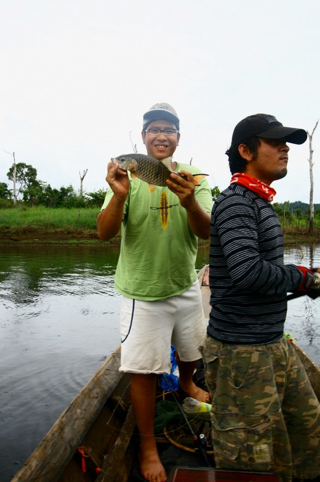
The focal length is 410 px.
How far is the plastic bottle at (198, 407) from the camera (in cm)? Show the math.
Endpoints: (182, 404), (210, 411)
Actual span ≈ 21.1 cm
Span in the image = √((210 − 182)² + (411 − 404)²) = 29 px
Depth = focal length × actual span ÷ span in the image = 410 × 21.1 ÷ 29 = 298.3 cm
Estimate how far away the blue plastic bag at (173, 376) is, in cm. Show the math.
Endpoints: (171, 345), (173, 391)
Actual span ≈ 38.9 cm
Span in the image = √((173 − 171)² + (391 − 345)²) = 46 px
Depth = focal length × actual span ÷ span in the image = 410 × 38.9 ÷ 46 = 346.7 cm
